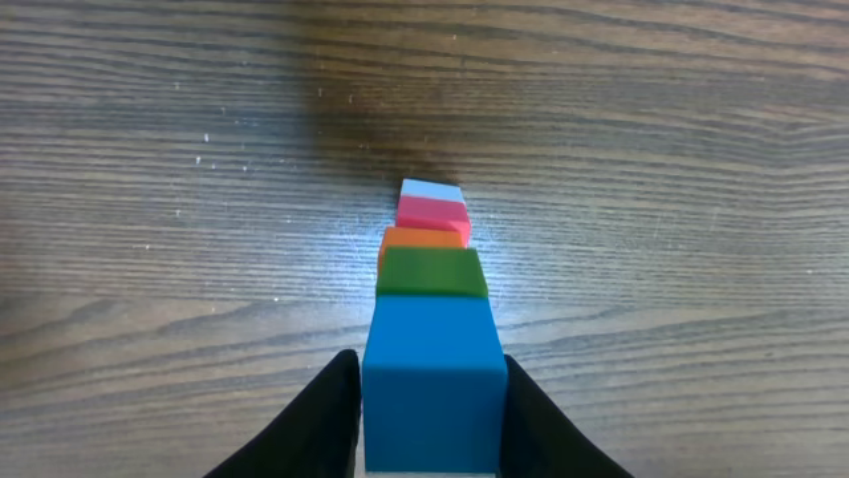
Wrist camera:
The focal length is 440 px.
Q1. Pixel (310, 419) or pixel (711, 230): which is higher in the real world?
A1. pixel (310, 419)

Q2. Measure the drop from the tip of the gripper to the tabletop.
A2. about 11.1 cm

